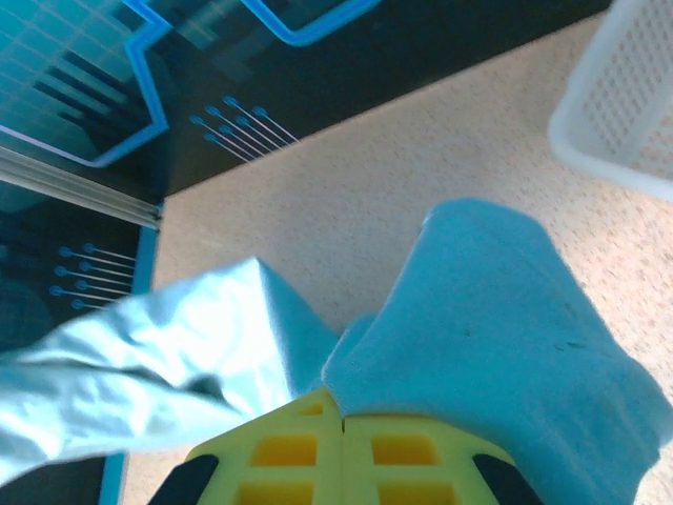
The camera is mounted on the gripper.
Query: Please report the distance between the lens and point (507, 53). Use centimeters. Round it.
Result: around 47 cm
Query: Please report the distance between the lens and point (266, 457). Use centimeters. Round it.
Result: around 7 cm
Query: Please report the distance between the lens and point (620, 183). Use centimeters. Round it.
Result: around 29 cm
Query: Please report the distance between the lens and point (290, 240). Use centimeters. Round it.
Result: around 60 cm
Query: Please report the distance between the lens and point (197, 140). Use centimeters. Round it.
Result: around 65 cm
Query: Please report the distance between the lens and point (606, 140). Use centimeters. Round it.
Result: around 36 cm
